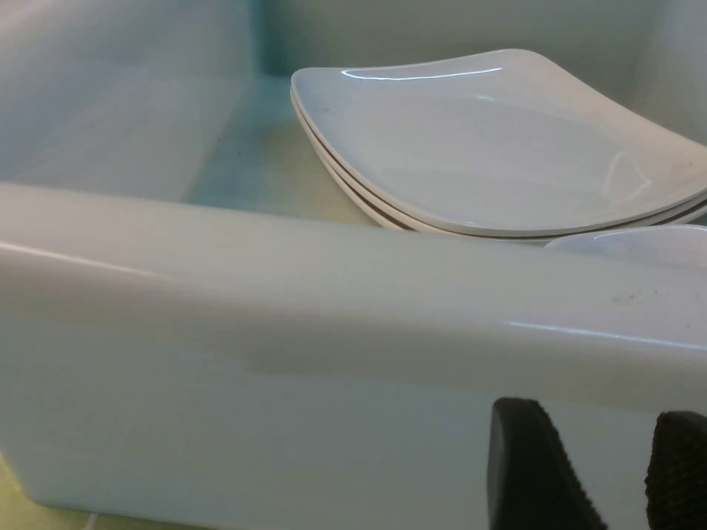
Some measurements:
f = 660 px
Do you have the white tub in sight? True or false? true
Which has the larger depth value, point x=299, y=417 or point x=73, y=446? point x=73, y=446
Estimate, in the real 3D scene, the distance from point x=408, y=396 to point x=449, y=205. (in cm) 25 cm
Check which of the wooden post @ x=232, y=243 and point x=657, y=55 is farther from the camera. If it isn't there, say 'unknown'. unknown
